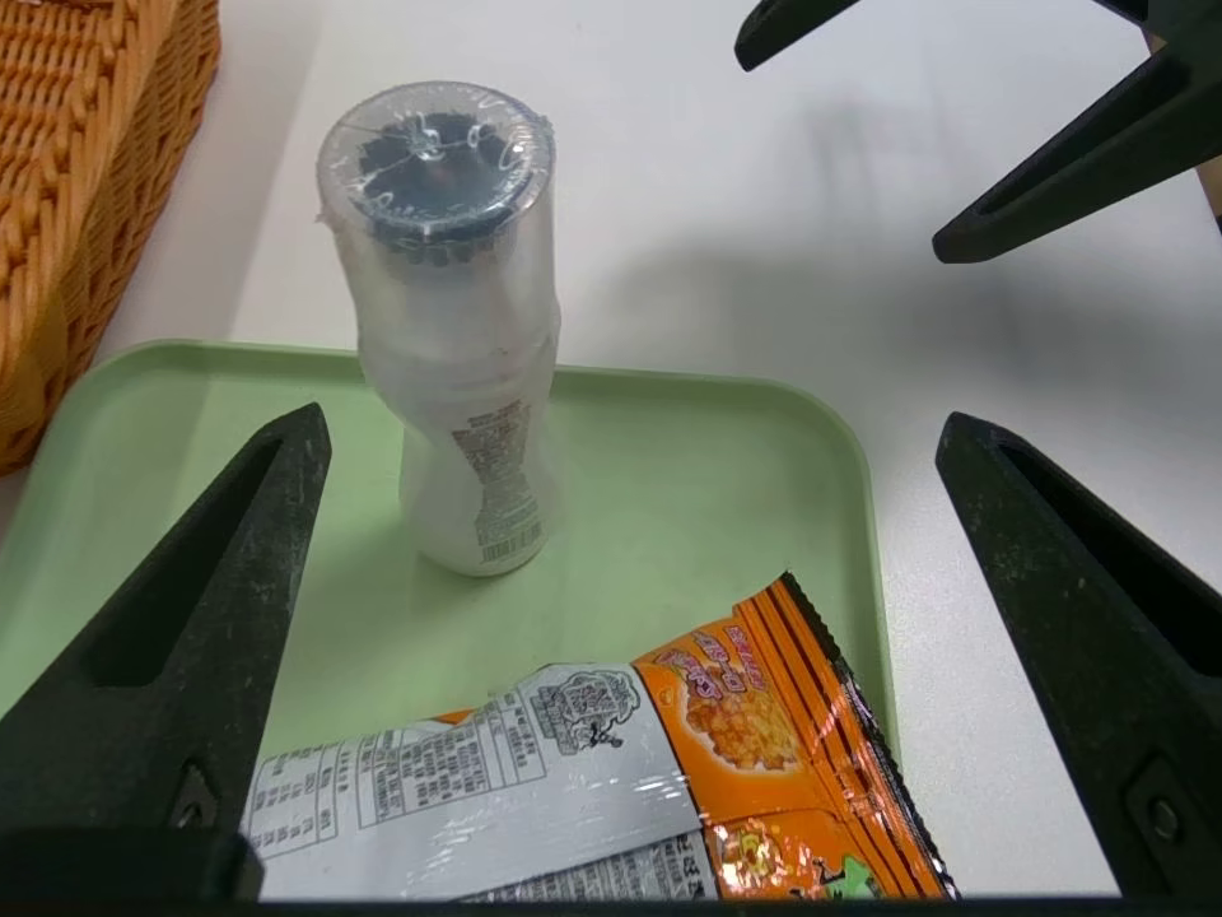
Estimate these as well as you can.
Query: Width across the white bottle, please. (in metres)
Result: 0.040 meters
